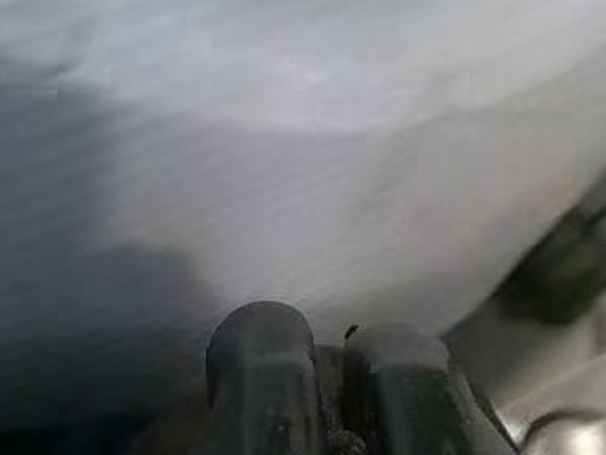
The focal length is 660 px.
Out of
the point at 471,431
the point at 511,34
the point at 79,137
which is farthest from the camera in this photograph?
the point at 511,34

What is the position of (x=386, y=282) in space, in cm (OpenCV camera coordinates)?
(4.3, 2.9, 34.5)

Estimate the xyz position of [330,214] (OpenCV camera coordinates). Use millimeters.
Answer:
(11, -5, 266)

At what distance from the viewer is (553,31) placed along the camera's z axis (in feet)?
0.87

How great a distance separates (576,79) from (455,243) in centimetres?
10.1

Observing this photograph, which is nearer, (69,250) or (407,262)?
(69,250)

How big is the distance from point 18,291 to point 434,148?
0.554 feet

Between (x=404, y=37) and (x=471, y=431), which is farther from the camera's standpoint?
(x=404, y=37)

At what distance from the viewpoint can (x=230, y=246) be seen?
0.24 meters

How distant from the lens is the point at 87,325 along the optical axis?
9.15 inches

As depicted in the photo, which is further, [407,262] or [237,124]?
[407,262]

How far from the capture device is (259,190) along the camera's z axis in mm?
231

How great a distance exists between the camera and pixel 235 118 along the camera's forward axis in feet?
0.66

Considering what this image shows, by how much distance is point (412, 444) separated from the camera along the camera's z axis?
0.07m

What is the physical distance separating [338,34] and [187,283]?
10.6 cm

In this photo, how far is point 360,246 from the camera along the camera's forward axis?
0.981 ft

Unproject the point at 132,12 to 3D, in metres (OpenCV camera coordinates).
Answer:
(-0.042, -0.053, 0.163)

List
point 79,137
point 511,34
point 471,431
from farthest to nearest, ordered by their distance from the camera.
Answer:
1. point 511,34
2. point 79,137
3. point 471,431

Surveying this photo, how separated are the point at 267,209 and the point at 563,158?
196 millimetres

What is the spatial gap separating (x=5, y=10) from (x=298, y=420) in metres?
0.12

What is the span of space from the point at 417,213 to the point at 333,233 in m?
0.05

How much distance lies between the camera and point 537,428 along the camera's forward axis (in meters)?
0.35

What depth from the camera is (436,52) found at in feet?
0.76
